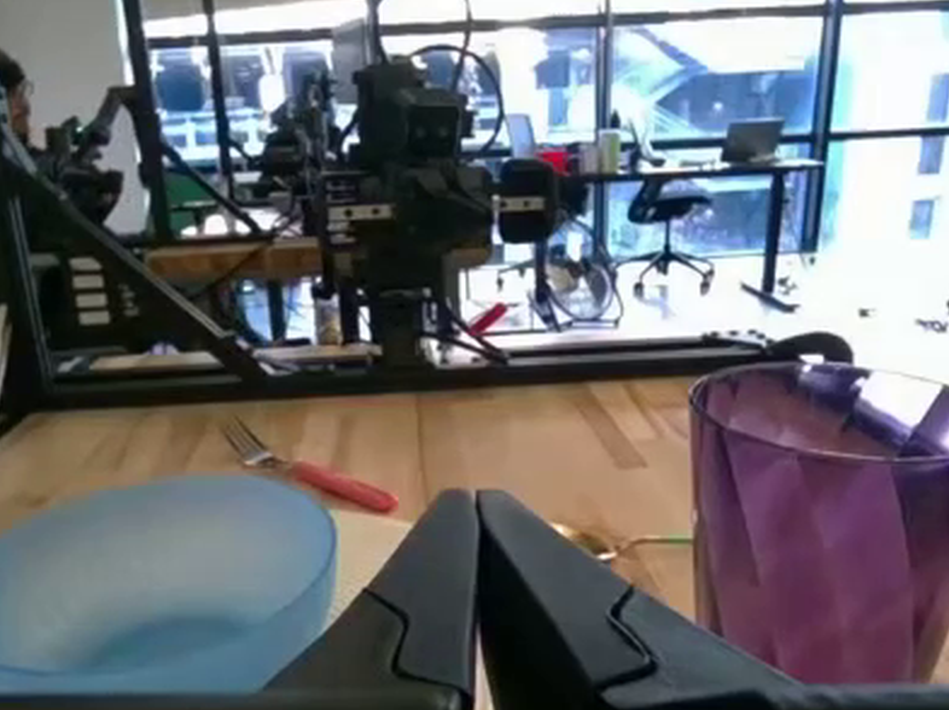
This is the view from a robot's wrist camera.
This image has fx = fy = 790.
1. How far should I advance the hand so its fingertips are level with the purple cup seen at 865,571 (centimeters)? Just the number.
7.8
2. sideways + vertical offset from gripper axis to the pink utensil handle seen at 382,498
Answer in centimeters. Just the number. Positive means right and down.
(-3.2, 19.9)
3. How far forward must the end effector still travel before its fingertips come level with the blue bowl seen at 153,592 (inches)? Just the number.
10.2
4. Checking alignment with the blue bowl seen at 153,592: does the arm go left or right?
left
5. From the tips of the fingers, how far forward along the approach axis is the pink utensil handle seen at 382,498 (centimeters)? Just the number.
38.6
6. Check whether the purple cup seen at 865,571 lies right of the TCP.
Yes
